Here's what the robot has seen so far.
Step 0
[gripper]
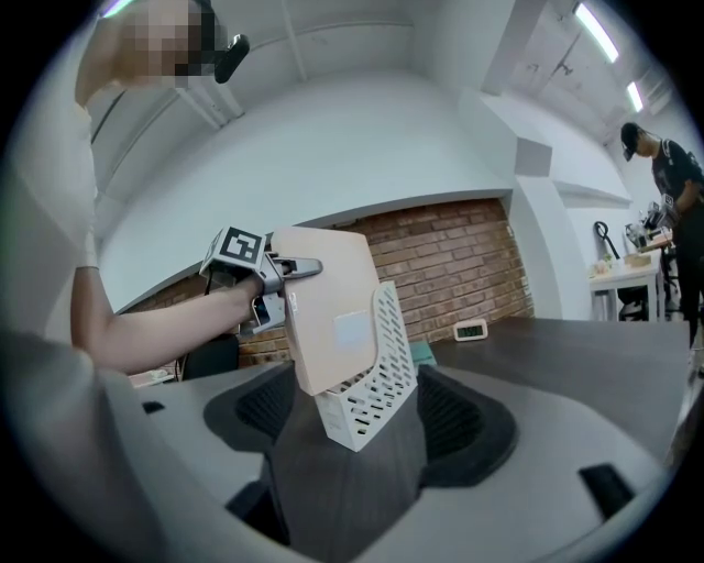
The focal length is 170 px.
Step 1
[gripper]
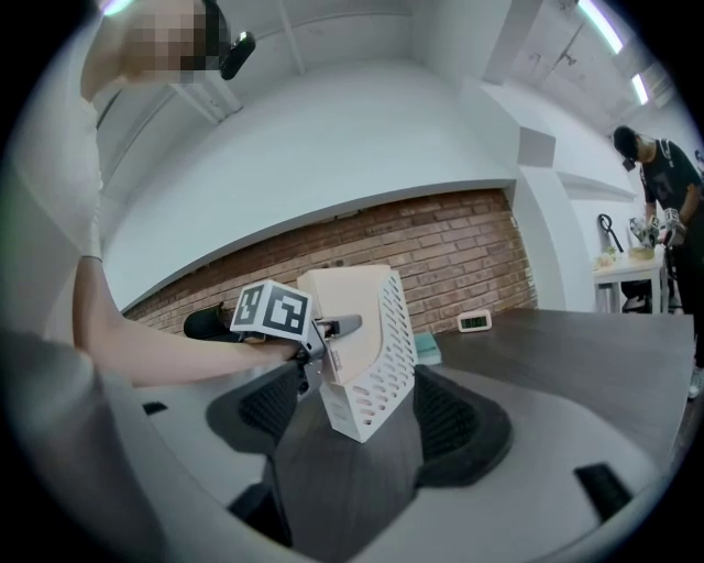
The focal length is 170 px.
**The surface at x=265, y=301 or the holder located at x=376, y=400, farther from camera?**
The holder located at x=376, y=400

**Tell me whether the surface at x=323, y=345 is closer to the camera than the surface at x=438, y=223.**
Yes

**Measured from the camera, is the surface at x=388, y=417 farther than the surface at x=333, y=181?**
No

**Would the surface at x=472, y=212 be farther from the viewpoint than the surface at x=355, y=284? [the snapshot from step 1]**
Yes

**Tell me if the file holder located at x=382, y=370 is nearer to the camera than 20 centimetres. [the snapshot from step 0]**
No

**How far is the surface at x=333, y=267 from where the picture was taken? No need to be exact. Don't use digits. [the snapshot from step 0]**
Thirty-four centimetres

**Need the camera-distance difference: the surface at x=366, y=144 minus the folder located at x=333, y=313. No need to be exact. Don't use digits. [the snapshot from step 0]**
Forty-three centimetres

